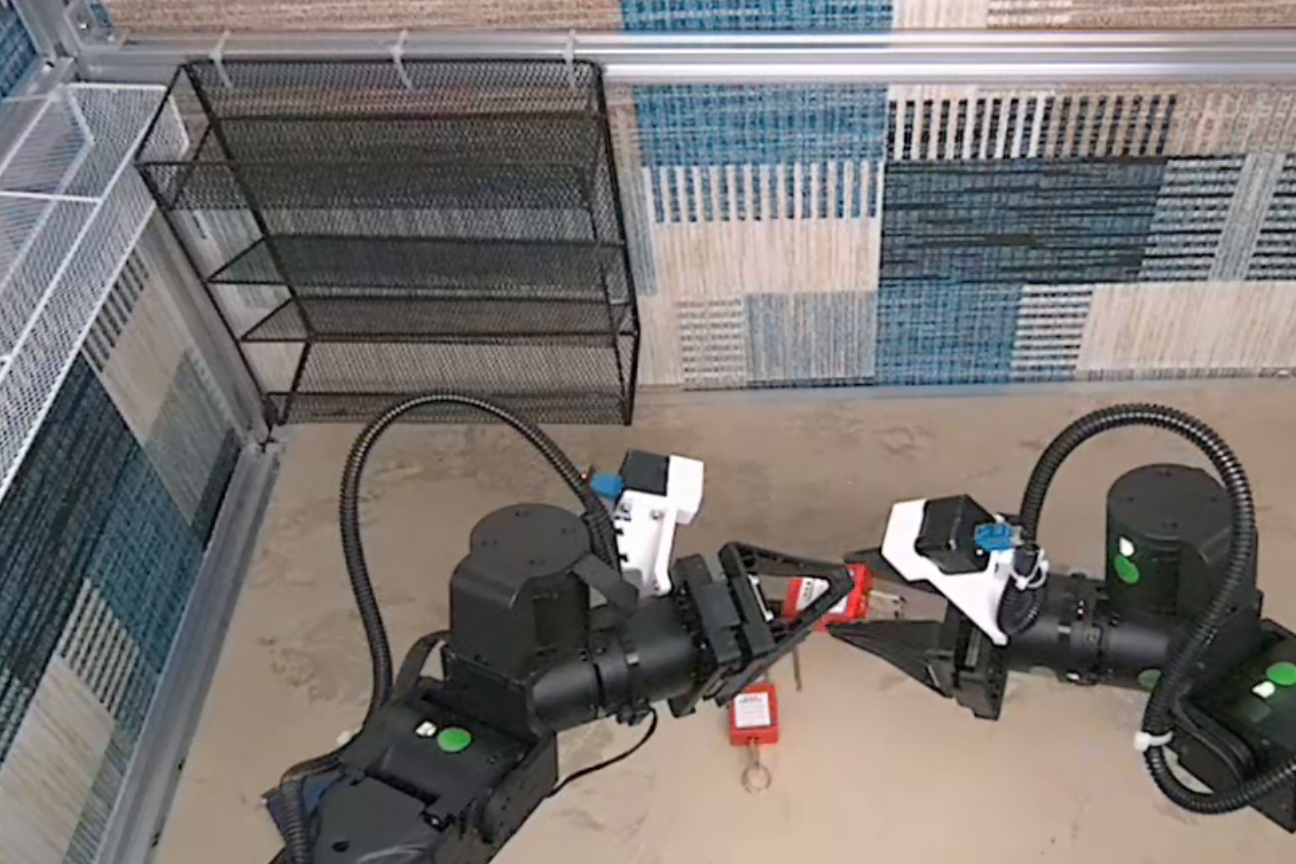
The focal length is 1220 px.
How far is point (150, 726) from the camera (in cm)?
105.2
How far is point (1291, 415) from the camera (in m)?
1.242
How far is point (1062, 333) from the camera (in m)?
1.249
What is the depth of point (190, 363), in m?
1.157
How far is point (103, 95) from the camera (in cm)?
95.8
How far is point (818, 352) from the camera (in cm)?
124.7
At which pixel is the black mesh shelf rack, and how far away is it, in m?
(338, 211), 1.105 m
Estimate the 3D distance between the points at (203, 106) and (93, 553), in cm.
36.7
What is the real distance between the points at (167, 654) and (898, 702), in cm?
65.6
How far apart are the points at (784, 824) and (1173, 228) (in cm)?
66.6
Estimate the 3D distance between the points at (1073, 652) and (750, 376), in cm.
68.5
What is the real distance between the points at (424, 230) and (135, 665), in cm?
45.7
